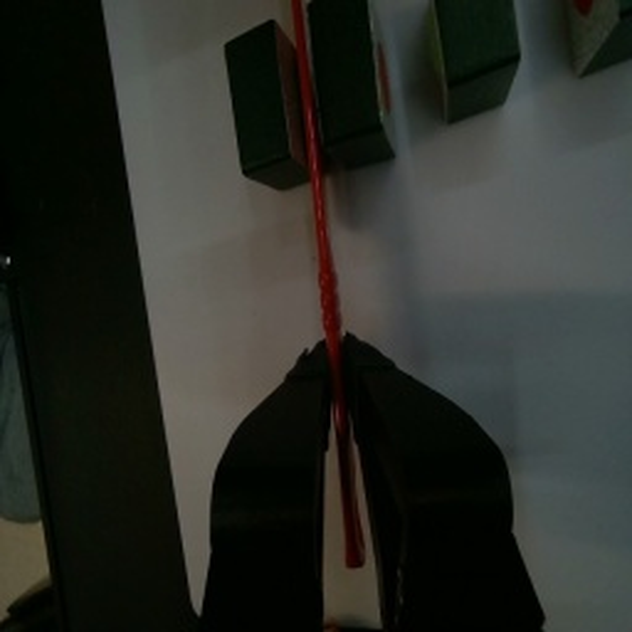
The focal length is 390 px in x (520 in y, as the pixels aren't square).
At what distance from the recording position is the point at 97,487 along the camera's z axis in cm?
22.5

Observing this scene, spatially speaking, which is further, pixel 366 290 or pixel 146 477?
pixel 146 477

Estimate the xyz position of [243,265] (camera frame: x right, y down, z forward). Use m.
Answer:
(-0.035, -0.018, 0.178)

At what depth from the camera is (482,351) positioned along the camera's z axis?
147 millimetres

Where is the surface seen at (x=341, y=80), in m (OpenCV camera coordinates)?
(0.007, -0.055, 0.120)

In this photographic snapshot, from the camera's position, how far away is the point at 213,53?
17.3 cm

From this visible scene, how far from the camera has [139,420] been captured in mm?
209

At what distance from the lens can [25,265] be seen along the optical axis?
0.227 metres

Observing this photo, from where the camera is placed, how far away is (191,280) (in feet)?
0.617

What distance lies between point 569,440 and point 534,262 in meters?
0.051

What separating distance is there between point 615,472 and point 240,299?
15.6 cm

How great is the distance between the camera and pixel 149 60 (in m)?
0.185

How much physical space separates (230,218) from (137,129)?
2.48 inches

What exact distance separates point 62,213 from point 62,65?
0.058 meters

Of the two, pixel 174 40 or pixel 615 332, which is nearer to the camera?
pixel 615 332

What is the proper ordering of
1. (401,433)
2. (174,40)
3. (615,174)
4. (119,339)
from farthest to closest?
(119,339)
(174,40)
(615,174)
(401,433)

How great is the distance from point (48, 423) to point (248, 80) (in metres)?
0.208

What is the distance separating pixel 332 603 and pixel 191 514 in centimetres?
8.1

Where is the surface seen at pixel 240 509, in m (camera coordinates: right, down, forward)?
(-0.014, 0.026, 0.069)

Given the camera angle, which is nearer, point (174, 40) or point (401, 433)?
point (401, 433)

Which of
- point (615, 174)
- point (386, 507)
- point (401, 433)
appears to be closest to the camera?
point (401, 433)

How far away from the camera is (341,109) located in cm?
12.1

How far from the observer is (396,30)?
14.6 centimetres
